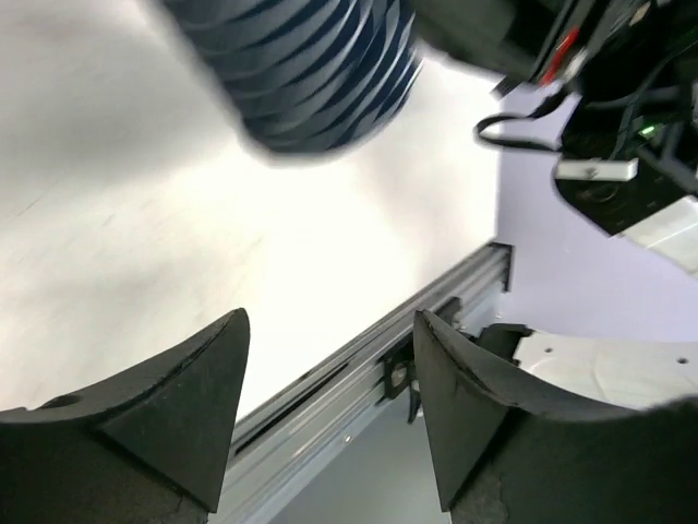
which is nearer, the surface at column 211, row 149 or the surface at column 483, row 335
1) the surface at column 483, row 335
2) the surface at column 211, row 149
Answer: 2) the surface at column 211, row 149
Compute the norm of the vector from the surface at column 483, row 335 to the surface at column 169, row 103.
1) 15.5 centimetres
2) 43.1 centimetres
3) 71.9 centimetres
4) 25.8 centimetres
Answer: 2) 43.1 centimetres
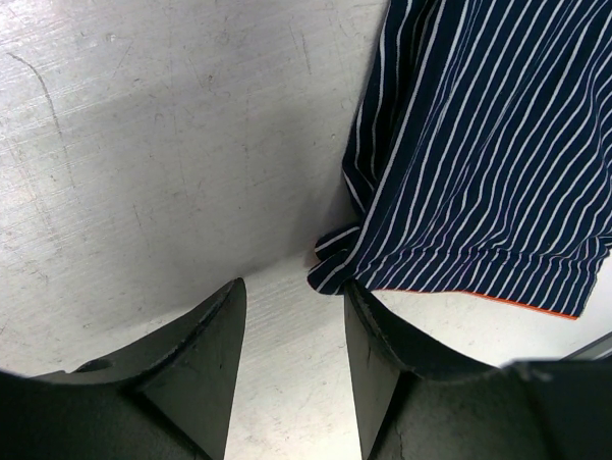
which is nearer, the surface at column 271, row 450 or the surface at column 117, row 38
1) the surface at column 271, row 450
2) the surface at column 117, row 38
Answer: 2) the surface at column 117, row 38
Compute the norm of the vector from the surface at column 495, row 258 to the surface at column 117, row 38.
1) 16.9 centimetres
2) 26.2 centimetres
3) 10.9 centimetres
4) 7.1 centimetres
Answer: 1) 16.9 centimetres
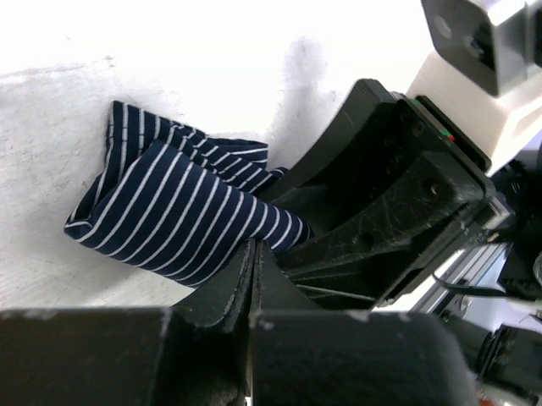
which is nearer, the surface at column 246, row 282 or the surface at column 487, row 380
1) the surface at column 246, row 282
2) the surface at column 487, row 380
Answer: 1) the surface at column 246, row 282
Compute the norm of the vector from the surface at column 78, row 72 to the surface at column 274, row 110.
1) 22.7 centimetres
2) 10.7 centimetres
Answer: 2) 10.7 centimetres
